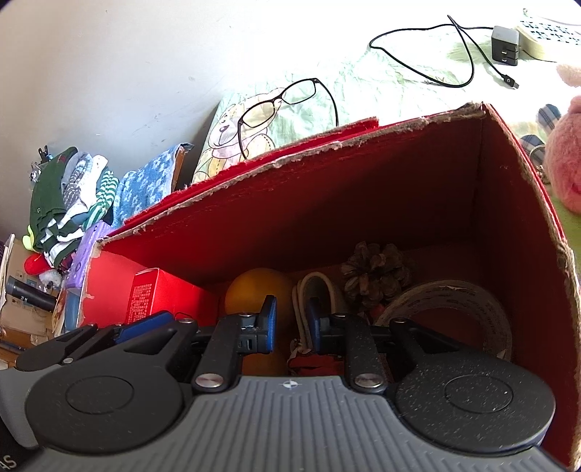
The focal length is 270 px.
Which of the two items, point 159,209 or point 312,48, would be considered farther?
point 312,48

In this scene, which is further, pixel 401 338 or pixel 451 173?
pixel 451 173

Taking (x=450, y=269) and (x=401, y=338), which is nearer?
(x=401, y=338)

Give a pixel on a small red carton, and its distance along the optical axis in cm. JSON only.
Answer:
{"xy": [145, 298], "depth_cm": 20.5}

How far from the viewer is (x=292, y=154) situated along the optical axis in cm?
12.1

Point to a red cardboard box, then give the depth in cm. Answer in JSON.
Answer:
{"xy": [363, 189], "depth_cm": 14.1}

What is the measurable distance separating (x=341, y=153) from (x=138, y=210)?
20.21 inches

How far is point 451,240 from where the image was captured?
187 millimetres

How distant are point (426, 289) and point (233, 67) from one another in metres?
0.533

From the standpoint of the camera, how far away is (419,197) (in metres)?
0.144

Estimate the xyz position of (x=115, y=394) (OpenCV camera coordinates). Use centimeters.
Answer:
(-4.0, 3.6, 4.4)

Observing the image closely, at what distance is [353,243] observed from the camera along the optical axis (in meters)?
0.194

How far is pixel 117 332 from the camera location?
6.13 inches

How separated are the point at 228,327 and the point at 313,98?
0.366m

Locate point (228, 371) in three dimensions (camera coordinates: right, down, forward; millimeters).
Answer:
(-16, 34, 60)

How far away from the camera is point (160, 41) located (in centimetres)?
39.0

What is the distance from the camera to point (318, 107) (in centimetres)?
34.9

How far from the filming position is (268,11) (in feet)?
1.180

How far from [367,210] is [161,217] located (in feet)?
0.425

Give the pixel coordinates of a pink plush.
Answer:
(563, 167)

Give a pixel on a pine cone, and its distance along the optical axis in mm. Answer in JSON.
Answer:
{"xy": [374, 272], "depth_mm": 176}
